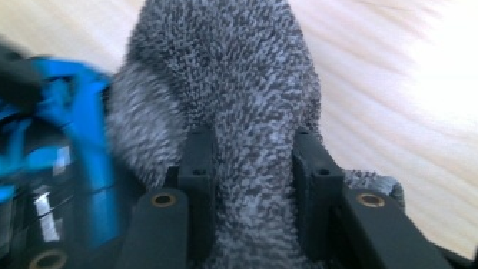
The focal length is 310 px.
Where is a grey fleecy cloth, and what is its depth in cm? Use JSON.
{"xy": [216, 72], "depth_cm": 8.5}
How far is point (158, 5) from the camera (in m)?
0.094
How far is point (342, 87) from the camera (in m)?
0.144
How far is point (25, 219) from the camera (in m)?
0.083
